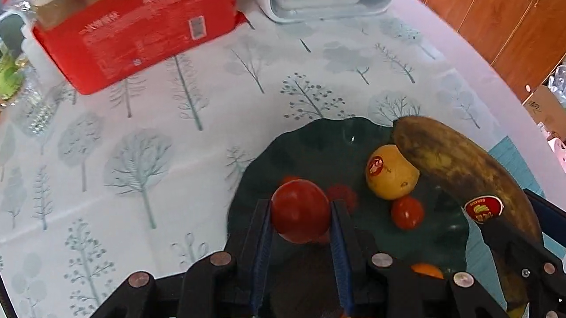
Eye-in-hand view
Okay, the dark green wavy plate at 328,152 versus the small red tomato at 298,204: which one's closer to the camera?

The small red tomato.

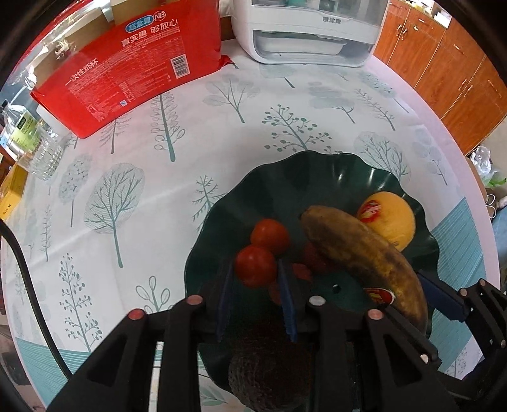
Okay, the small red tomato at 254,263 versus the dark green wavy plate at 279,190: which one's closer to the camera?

The small red tomato.

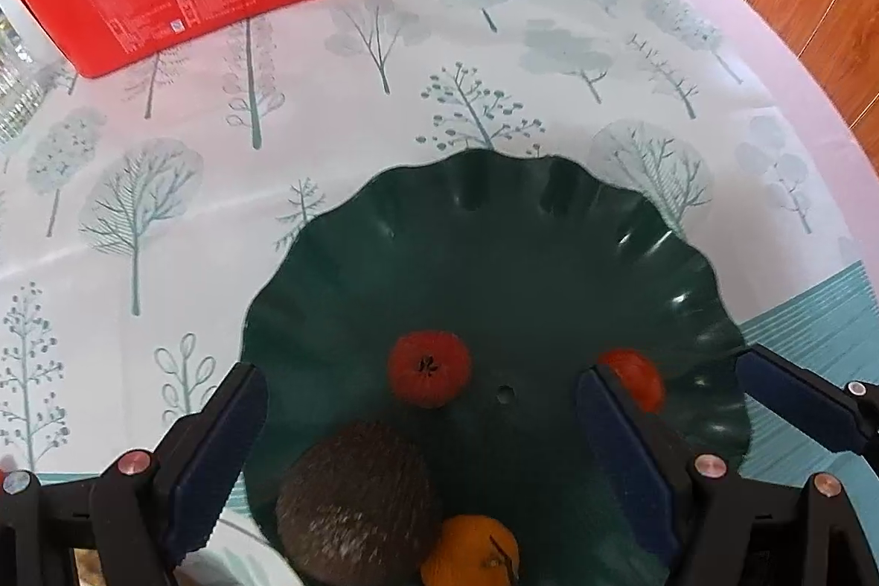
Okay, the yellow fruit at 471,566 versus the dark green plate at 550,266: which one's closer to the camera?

The yellow fruit.

